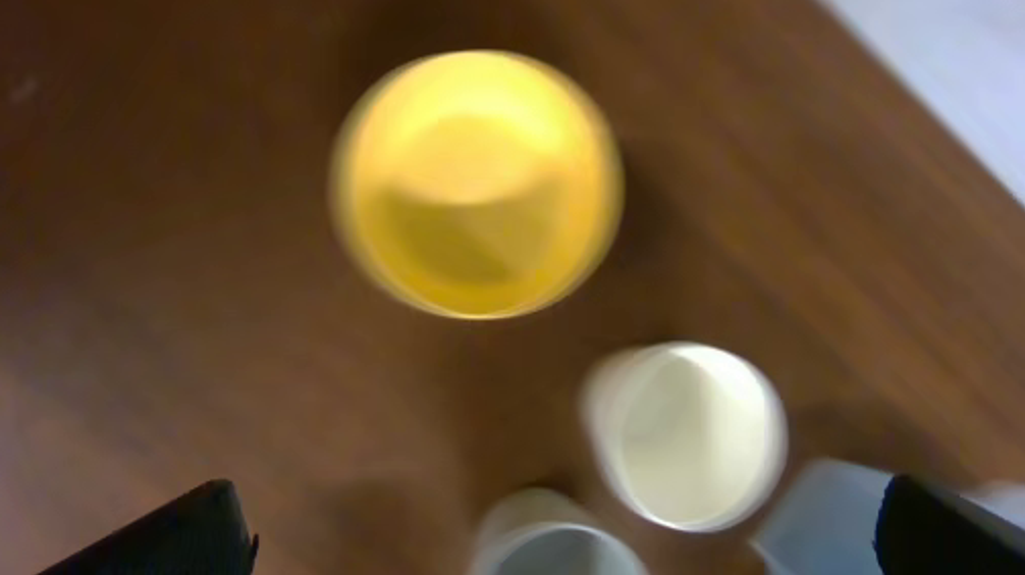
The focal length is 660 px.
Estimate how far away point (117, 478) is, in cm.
31.2
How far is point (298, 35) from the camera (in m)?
0.326
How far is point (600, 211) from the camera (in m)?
0.314
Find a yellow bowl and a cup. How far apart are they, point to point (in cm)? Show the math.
Yellow bowl: pixel (475, 158), depth ~ 33.8 cm
Cup: pixel (683, 416), depth ~ 35.9 cm
Gap across the image ~ 17.5 cm
Depth gap = 35.9 - 33.8 = 2.1 cm
Straight-line distance = sqrt(gap across the image**2 + depth gap**2) = sqrt(17.5**2 + 2.1**2) = 17.6 cm
